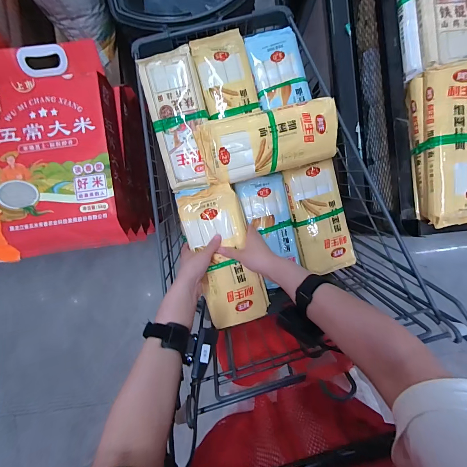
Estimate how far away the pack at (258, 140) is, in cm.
53.0
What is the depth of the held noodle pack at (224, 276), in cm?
55.1
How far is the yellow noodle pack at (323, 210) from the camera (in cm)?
64.1
